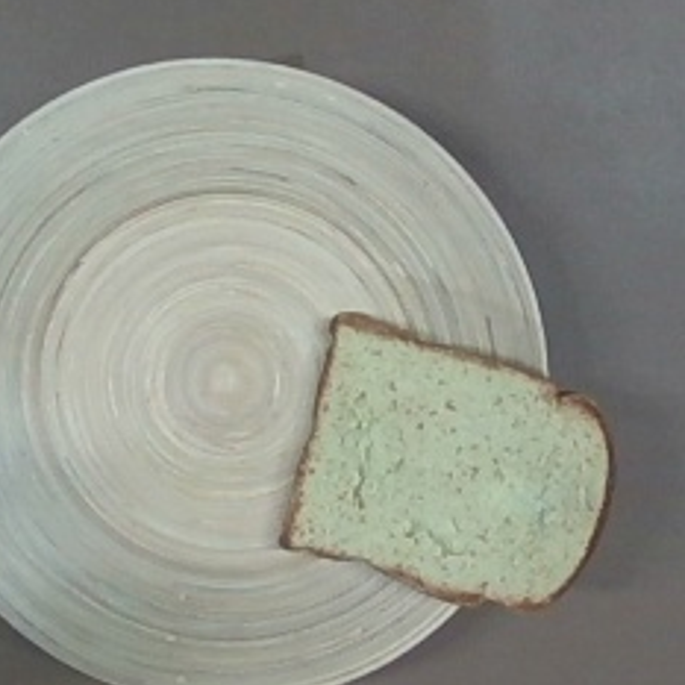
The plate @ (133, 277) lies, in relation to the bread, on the left side of it in the image.
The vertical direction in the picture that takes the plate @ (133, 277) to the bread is down.
